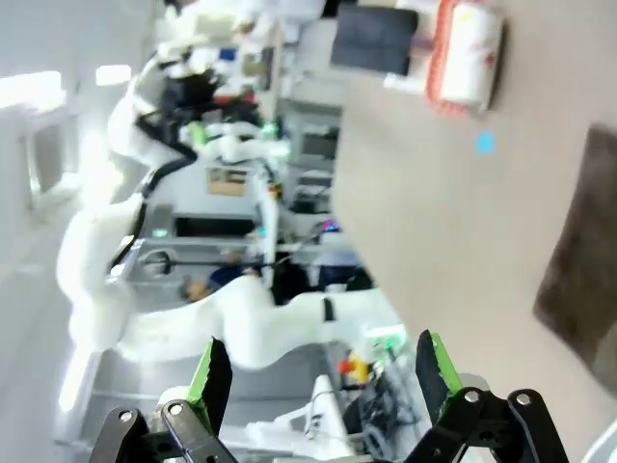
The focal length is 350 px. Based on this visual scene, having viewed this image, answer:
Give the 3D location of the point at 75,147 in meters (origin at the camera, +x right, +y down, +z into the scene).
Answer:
(-2.153, -0.843, 2.668)

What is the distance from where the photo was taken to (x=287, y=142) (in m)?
2.092

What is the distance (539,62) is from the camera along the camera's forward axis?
246 mm

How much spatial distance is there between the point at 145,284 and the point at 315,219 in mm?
2489

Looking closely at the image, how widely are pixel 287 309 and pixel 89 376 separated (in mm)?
2940

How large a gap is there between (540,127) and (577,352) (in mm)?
197

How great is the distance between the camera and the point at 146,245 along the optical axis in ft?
14.863

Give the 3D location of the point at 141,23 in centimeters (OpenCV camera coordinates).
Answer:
(-238.4, -305.5, 393.1)

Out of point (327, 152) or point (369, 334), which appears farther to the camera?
point (327, 152)

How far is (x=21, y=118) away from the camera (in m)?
1.719

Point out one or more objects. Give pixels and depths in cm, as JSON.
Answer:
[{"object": "roller", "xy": [468, 39], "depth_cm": 27.6}]

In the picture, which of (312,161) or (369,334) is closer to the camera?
(369,334)

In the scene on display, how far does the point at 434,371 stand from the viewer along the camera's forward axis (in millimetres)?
111

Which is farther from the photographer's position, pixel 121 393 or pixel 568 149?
pixel 121 393

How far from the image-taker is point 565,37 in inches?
8.20

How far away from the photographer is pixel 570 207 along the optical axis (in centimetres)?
23.0

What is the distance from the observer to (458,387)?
0.095m

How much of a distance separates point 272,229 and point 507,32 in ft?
6.573
